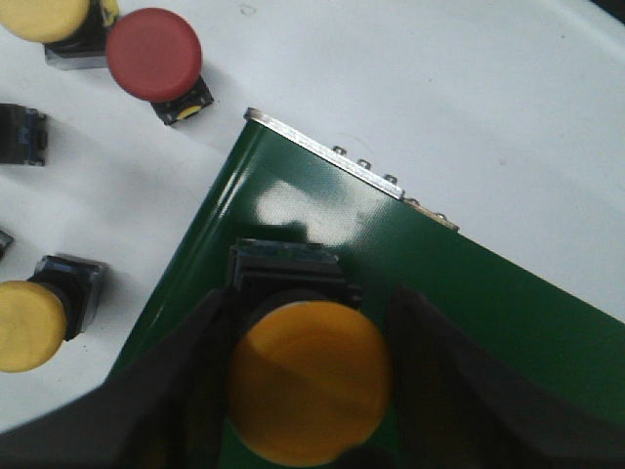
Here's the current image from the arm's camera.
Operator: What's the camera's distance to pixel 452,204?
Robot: ~299 mm
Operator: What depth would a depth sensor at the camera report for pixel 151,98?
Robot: ~200 mm
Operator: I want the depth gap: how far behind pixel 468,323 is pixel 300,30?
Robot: ~50 mm
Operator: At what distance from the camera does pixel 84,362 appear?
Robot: ~270 mm
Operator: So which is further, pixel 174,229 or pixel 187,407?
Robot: pixel 174,229
